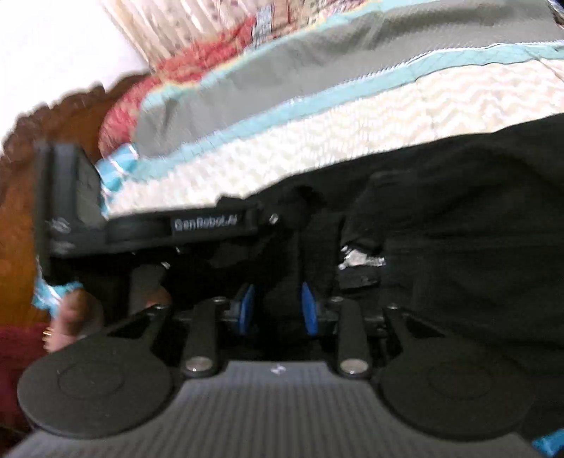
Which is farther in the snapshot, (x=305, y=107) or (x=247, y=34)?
(x=247, y=34)

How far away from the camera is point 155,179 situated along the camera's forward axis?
0.663 m

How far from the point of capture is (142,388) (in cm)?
4.3

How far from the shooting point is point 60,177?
11.1 cm

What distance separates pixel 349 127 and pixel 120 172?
735 mm

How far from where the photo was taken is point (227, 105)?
2.071ft

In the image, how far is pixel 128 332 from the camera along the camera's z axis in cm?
6.7

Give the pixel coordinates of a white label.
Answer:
[360, 261]

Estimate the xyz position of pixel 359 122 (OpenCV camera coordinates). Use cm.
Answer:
(10.5, -12.6, 30.6)

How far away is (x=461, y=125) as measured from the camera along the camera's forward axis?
0.621 ft

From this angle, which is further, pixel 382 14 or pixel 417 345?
pixel 382 14

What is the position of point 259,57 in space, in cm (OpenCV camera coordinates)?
(-4.5, -42.3, 57.8)

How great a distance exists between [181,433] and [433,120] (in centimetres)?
29.2

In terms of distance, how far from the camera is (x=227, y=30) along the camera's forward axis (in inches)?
36.76

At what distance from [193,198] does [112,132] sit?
26.16 inches

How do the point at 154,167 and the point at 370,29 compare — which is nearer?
the point at 370,29

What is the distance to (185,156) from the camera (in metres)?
0.619

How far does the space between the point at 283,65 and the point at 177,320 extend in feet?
2.004
